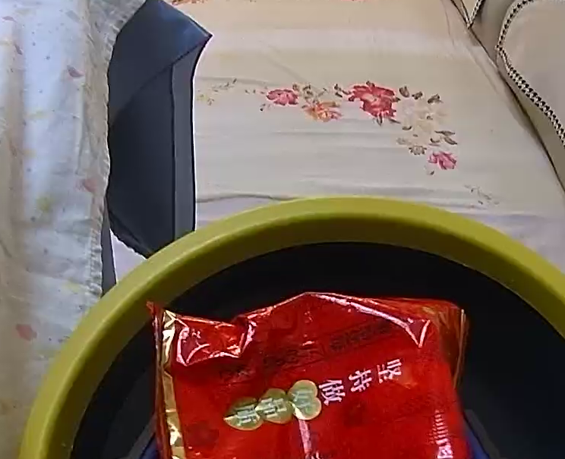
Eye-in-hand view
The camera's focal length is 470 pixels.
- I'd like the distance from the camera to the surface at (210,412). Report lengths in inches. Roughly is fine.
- I'd estimate 4 in.
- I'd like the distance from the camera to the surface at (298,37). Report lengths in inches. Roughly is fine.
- I'd estimate 51 in.
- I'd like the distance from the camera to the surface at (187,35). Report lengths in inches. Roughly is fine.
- I'd estimate 15 in.
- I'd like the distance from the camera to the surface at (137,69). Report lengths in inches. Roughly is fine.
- I'd estimate 14 in.
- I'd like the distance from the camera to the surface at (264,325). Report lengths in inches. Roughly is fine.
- I'd estimate 4 in.
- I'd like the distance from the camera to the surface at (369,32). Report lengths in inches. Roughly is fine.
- I'd estimate 51 in.
